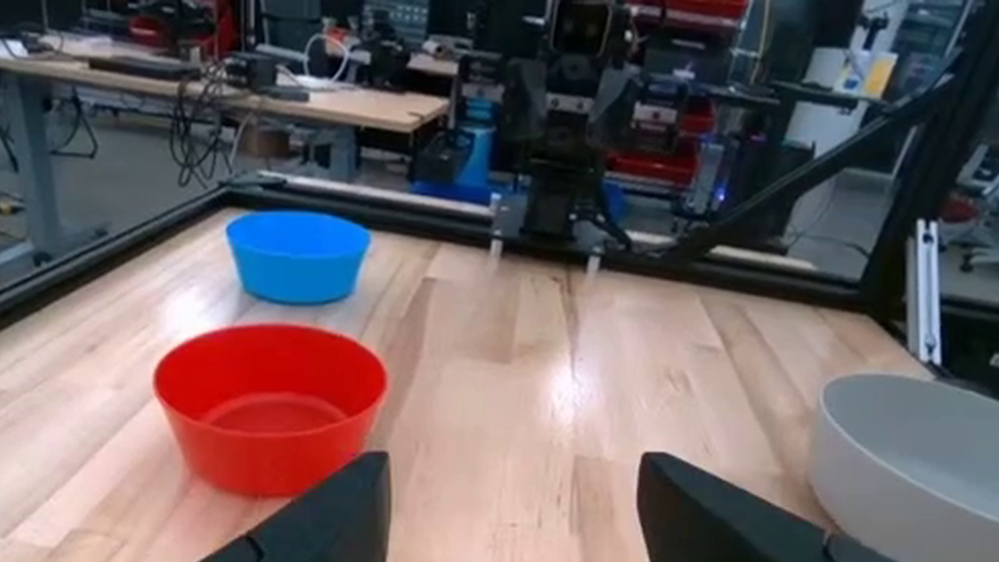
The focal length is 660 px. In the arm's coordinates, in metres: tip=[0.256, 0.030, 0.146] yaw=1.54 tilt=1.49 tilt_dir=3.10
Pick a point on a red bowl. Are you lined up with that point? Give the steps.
Red bowl: pixel (271, 389)
Where the gripper would land if lowered vertically: below the image
Offset right in the image ≈ -0.110 m
Offset up in the image ≈ 0.271 m
Image right, in the arm's axes = (cos(yaw), sin(yaw)) = (cos(1.54), sin(1.54)) = (0.031, 1.000)
Image up, in the arm's axes = (-sin(yaw), cos(yaw)) = (-1.000, 0.031)
Move = offset right × image right + offset up × image up = -0.110 × (0.031, 1.000) + 0.271 × (-1.000, 0.031) = (-0.274, -0.102) m
Goal = tip + move = (0.256, 0.030) + (-0.274, -0.102) = (-0.018, -0.072) m
Length of the move = √((-0.274)² + (-0.102)²) = 0.292 m
Lined up (within 0.02 m)? 0.292 ≥ 0.02, so no
